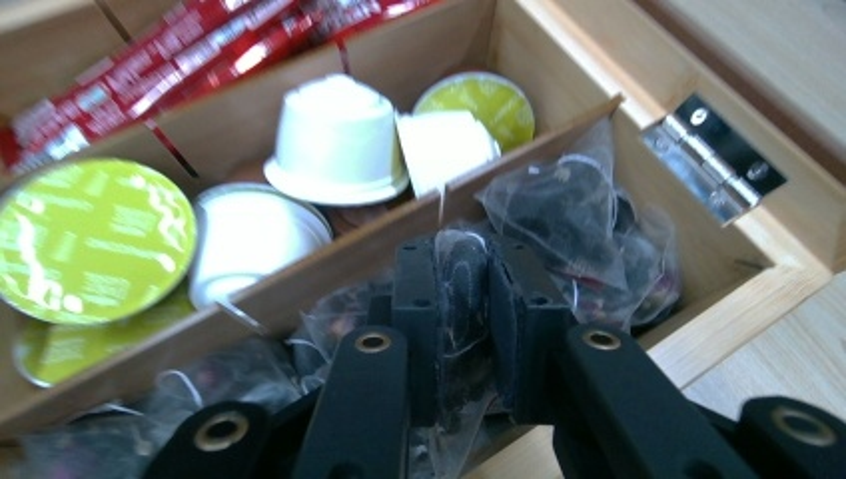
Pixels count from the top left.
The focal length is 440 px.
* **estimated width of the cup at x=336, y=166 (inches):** 1.6
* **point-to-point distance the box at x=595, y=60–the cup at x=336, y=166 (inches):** 3.8
